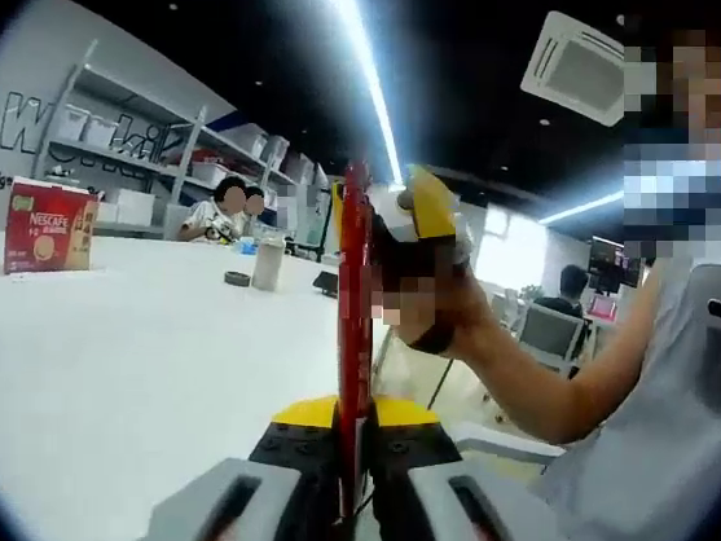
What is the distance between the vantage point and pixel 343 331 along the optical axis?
0.085 meters

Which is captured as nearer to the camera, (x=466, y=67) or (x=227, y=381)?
(x=227, y=381)

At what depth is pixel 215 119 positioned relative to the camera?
2.889 m

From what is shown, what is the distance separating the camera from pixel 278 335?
45.1cm

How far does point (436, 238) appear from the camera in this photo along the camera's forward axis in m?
0.151

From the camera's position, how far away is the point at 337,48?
1.878m

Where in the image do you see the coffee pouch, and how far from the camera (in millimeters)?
(352, 346), 84 millimeters

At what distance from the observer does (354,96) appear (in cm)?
272.0

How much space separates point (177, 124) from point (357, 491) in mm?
3246

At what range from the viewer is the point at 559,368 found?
57.39 inches

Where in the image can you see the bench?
[114,346]

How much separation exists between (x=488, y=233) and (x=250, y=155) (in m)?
4.162

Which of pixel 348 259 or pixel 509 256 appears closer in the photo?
pixel 348 259

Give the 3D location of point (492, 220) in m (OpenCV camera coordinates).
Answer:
(2.470, -0.937, 4.647)

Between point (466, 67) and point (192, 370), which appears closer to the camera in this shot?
point (192, 370)

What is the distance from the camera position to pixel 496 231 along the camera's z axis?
4.606 m

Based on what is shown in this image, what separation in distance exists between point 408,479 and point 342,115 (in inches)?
151.16

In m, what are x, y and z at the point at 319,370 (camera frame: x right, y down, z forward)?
(-0.058, 0.140, 0.362)

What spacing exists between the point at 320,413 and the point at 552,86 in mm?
2441
